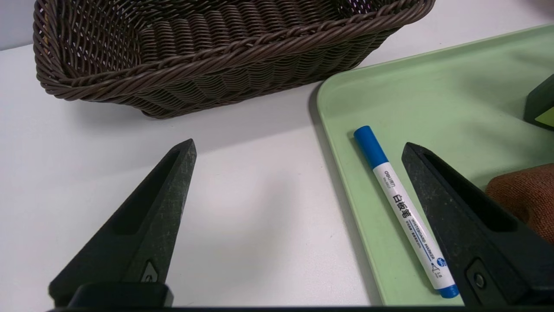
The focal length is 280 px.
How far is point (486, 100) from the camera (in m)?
0.266
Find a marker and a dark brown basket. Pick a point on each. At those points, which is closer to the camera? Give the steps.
Marker: pixel (402, 208), depth: about 21.8 cm
Dark brown basket: pixel (216, 52), depth: about 19.1 cm
Depths: 19.1 < 21.8
Answer: dark brown basket
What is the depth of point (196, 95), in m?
0.251
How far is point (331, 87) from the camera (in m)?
0.282
